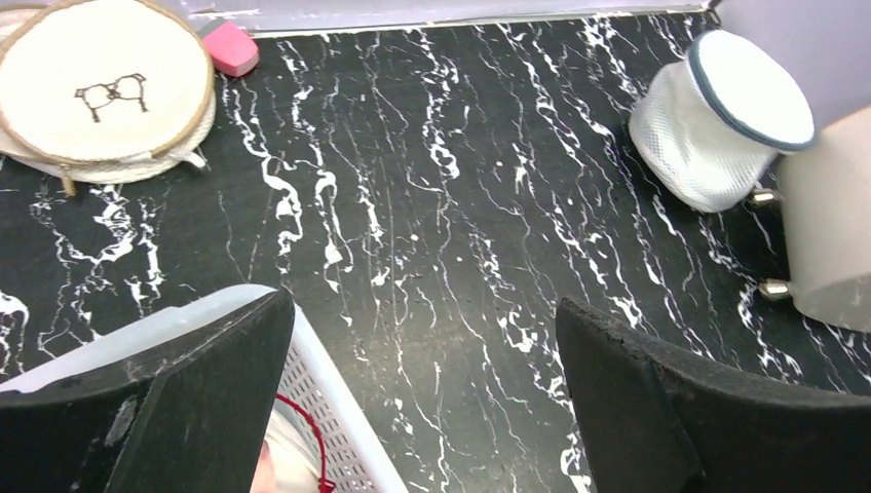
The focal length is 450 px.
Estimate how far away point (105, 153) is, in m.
0.355
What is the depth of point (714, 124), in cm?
44.8
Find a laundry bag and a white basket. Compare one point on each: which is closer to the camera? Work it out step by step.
Laundry bag: pixel (721, 115), depth: about 43.6 cm
White basket: pixel (361, 469), depth: about 26.5 cm
Compare the depths: 26.5 < 43.6
Answer: white basket
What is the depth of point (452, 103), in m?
0.501
